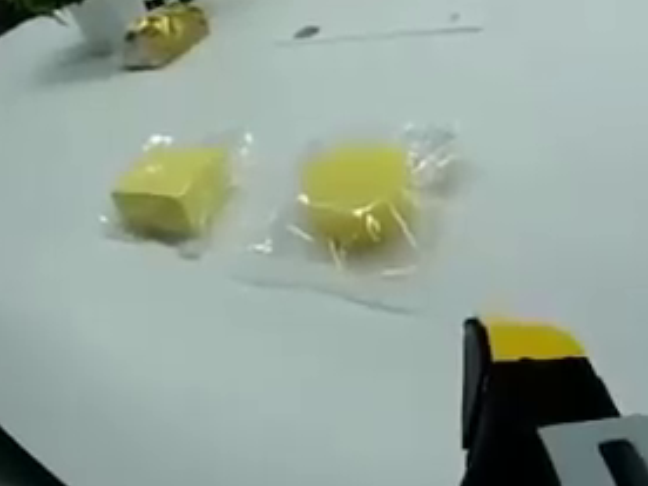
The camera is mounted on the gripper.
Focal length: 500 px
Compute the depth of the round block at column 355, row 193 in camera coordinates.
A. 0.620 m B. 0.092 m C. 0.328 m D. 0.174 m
C

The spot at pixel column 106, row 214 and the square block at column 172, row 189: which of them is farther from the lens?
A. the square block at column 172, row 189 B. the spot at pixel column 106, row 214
B

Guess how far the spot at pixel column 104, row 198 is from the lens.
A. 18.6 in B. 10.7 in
A

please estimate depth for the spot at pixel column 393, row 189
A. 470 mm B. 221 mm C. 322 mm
C

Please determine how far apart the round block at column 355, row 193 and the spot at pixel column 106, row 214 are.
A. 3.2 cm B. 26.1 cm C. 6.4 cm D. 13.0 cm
B

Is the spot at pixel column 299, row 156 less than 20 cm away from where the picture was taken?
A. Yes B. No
B

